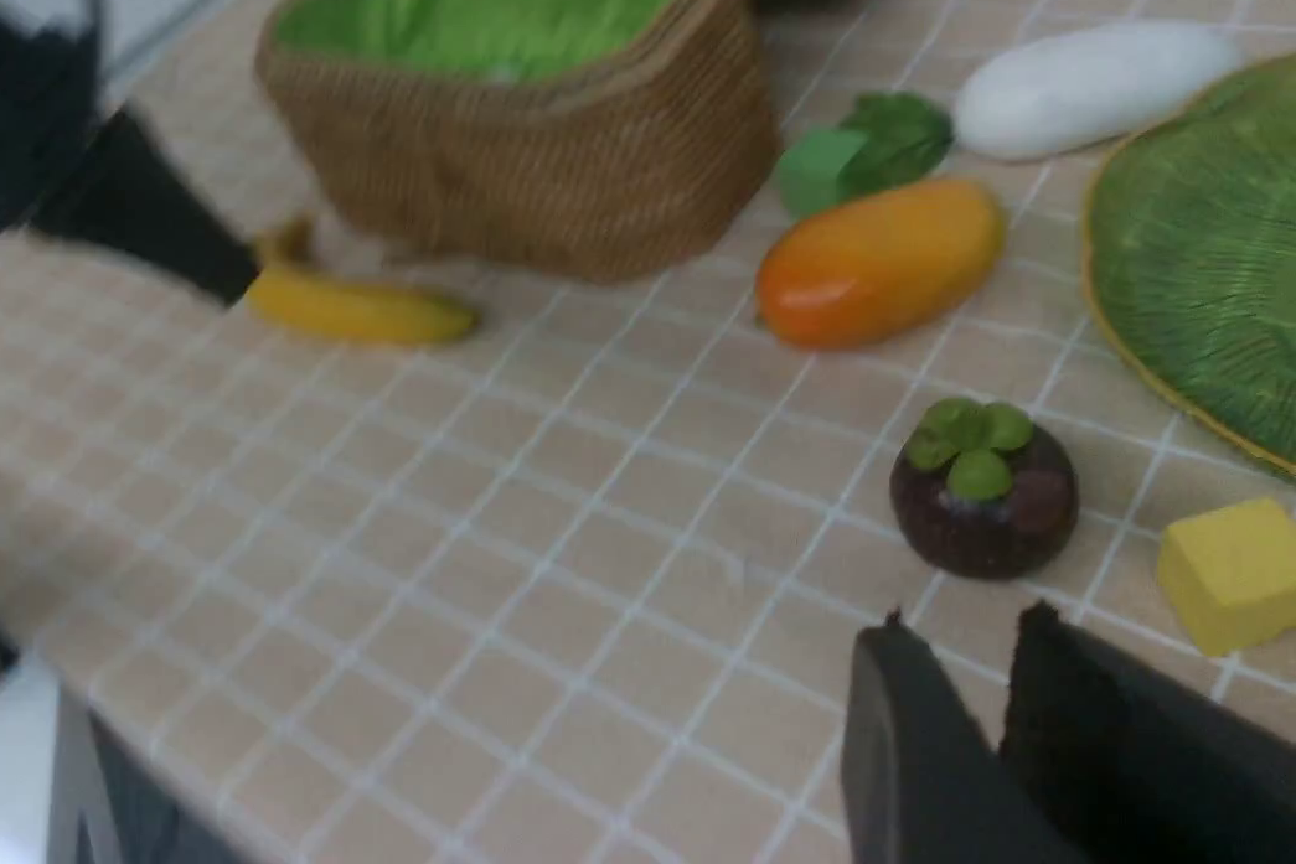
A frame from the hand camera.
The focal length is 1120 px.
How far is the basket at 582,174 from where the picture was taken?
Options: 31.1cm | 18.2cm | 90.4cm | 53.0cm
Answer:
53.0cm
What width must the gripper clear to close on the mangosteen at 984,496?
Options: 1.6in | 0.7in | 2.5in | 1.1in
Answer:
2.5in
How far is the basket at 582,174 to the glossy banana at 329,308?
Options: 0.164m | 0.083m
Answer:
0.164m
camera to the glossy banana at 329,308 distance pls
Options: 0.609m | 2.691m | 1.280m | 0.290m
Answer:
0.609m
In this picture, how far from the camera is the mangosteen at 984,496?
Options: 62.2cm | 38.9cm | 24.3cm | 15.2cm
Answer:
38.9cm
